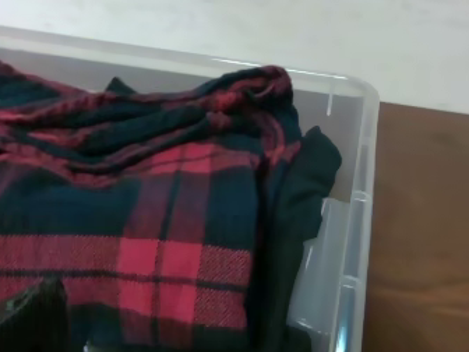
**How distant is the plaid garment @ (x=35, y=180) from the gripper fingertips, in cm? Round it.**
The fingertips are 14 centimeters from the plaid garment @ (x=35, y=180).

